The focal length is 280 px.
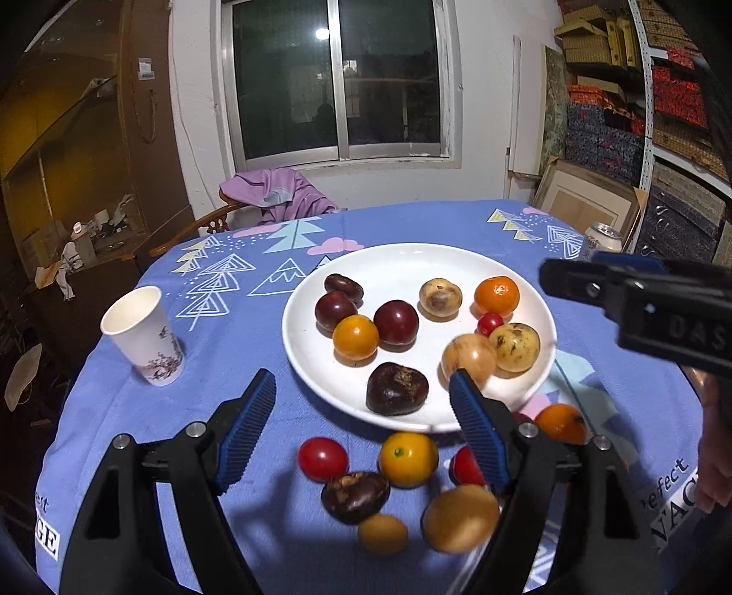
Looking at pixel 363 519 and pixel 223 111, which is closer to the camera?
pixel 363 519

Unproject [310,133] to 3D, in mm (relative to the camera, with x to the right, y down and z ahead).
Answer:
(-257, -844, 1216)

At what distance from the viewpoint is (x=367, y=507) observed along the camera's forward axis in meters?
0.123

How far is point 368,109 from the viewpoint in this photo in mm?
1163

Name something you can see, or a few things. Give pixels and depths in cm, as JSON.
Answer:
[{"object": "white plate", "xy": [398, 270], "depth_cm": 34.3}, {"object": "red tomato", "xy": [323, 457], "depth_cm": 15.2}, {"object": "cherry tomato", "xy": [490, 322], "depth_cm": 23.5}, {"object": "paper cup", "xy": [142, 336], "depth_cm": 18.9}, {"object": "yellow tomato", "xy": [356, 338], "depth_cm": 22.1}]

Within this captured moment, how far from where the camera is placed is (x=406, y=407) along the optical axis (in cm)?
17.8

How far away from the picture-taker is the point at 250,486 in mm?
155

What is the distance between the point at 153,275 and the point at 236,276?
0.619ft

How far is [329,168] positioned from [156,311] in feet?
3.989

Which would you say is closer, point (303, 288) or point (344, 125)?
point (303, 288)

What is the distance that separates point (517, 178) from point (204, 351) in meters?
1.618

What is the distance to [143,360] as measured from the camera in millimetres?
201

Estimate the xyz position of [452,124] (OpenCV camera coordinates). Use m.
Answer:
(0.468, -0.919, 1.194)

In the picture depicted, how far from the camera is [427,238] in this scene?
1.451ft

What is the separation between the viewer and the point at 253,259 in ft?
1.399

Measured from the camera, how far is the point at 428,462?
0.143m

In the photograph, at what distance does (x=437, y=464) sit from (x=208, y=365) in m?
0.228
